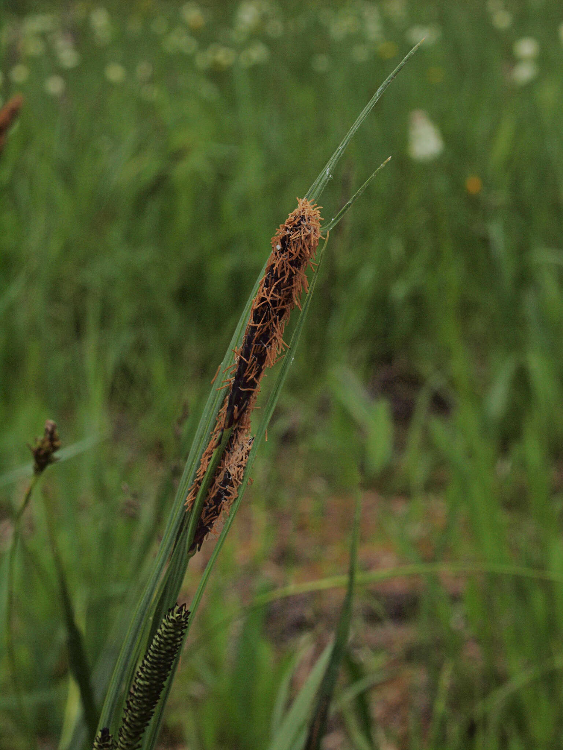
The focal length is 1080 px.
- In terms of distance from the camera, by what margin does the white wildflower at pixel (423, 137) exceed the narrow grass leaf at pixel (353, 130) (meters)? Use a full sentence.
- The front-to-back separation from the narrow grass leaf at pixel (353, 130) back to the white wildflower at pixel (423, 137) is 0.518 m.
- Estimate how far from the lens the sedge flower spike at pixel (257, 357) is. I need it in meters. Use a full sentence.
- The estimated depth of the sedge flower spike at pixel (257, 357) from the camera is 0.120 m.
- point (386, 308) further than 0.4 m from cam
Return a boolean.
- true
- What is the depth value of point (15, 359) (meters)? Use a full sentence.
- In camera coordinates, point (15, 359) has a depth of 0.511 m.
